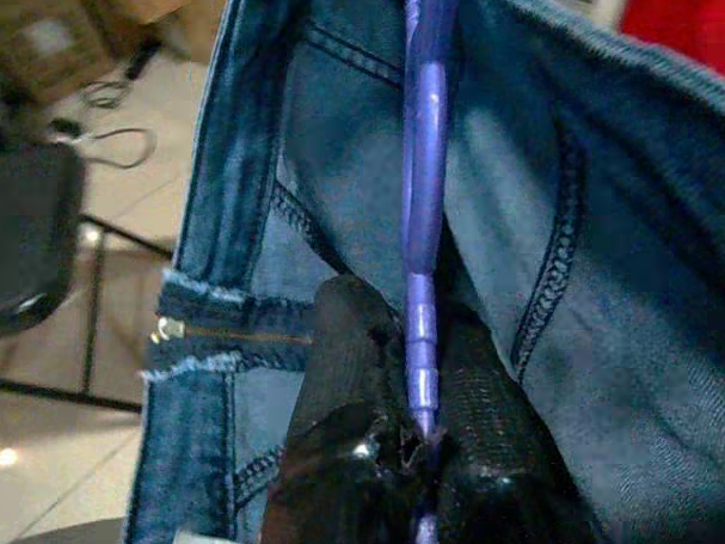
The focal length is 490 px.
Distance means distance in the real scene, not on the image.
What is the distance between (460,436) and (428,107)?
0.049 m

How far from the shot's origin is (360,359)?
0.065 m

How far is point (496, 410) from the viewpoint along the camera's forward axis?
2.56 inches

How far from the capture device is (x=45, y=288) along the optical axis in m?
0.680

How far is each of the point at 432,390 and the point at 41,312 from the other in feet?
2.504

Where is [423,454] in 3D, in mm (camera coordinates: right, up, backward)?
(8, -23, -61)

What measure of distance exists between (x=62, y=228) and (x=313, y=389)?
2.791 feet

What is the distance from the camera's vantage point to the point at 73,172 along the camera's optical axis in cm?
85.8

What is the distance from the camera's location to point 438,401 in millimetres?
70

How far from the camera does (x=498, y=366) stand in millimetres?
73

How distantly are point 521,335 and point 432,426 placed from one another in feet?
0.067

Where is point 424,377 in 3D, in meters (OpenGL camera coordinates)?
(0.009, -0.016, -0.071)

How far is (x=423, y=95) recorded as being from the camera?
74 mm

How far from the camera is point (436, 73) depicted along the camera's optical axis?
7.2 cm

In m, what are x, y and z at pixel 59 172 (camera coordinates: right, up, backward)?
(-0.546, 0.179, -0.853)

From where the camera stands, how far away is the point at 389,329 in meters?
0.073
